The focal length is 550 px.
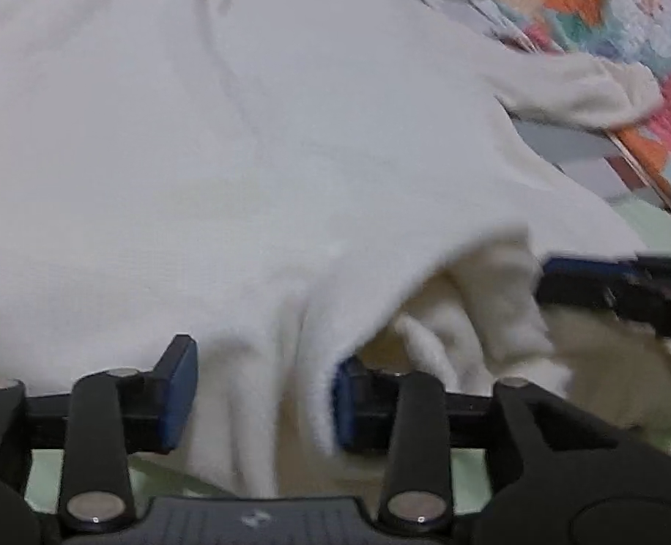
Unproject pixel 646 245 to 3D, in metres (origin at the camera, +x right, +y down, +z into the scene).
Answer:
(0.302, -0.019, 0.469)

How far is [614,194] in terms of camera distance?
58.9 cm

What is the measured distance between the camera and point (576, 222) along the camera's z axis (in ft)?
1.373

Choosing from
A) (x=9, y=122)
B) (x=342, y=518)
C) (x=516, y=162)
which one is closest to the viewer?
(x=342, y=518)

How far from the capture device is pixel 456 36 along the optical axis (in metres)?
0.588

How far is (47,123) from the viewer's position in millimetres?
276

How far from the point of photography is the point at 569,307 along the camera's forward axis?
0.248m

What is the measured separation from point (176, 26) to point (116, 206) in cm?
18.5

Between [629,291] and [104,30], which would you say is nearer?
[629,291]

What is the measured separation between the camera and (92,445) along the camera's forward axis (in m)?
0.077

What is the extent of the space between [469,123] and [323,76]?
14.0 cm

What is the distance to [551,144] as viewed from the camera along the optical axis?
1.900 feet

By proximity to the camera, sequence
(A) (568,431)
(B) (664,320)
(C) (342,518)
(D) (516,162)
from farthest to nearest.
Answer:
(D) (516,162), (B) (664,320), (A) (568,431), (C) (342,518)

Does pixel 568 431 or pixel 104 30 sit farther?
pixel 104 30

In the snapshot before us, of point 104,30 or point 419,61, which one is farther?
point 419,61

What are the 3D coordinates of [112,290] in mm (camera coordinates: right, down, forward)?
(-97, 9, 229)

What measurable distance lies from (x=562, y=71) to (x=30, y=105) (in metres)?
0.631

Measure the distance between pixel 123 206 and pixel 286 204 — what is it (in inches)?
3.70

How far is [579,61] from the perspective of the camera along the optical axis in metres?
0.681

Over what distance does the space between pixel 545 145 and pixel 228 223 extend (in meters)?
0.418

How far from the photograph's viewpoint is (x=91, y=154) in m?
0.279

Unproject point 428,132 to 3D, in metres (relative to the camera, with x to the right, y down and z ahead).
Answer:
(0.077, -0.110, 0.430)

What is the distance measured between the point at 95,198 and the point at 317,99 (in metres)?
0.197
